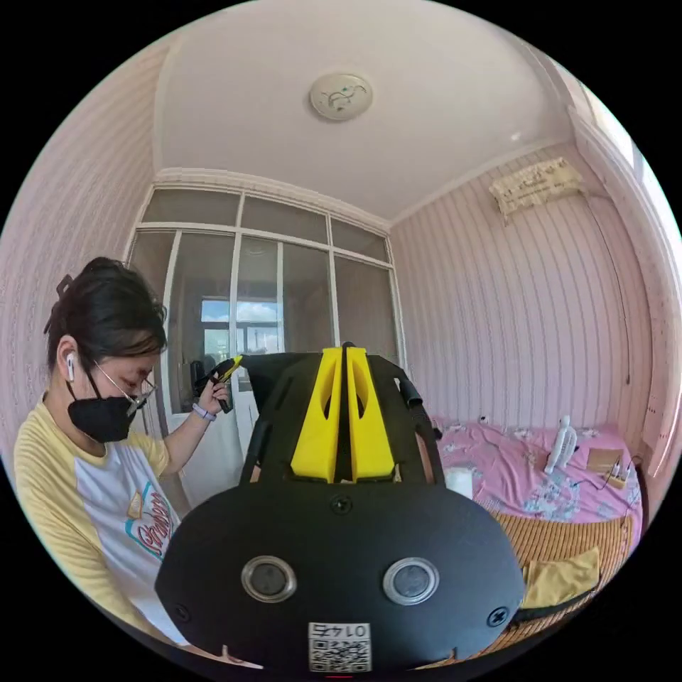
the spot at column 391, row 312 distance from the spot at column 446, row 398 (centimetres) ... 106.0
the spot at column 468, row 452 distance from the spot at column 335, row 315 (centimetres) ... 145.6
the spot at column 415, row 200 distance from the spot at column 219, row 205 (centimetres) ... 186.3
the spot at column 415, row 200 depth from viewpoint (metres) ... 1.639
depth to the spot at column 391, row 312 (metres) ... 2.100
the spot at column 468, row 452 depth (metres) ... 0.986
